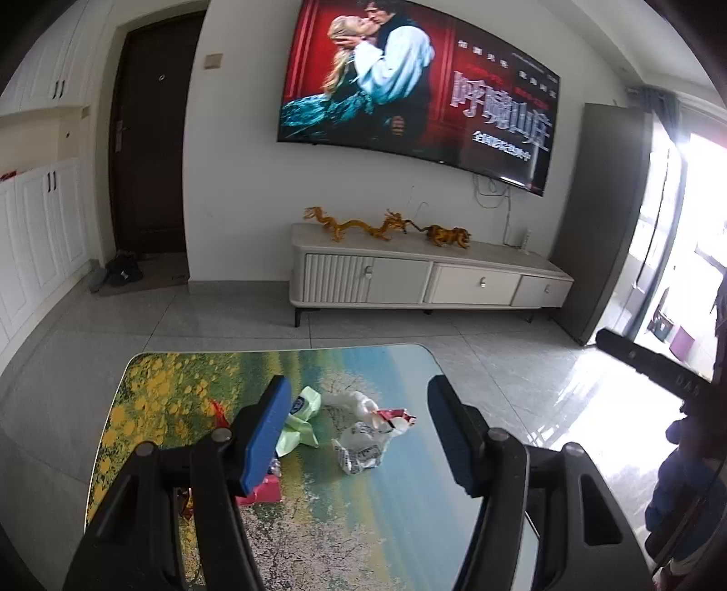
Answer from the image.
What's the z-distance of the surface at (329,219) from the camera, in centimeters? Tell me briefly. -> The surface at (329,219) appears at a camera distance of 121cm.
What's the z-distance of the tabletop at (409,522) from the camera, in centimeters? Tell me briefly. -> The tabletop at (409,522) appears at a camera distance of 25cm.
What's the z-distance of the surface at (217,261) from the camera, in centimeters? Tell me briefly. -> The surface at (217,261) appears at a camera distance of 134cm.
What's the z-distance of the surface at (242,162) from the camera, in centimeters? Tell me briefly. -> The surface at (242,162) appears at a camera distance of 110cm.
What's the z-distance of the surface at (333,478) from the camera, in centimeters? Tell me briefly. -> The surface at (333,478) appears at a camera distance of 30cm.
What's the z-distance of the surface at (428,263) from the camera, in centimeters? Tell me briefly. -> The surface at (428,263) appears at a camera distance of 125cm.
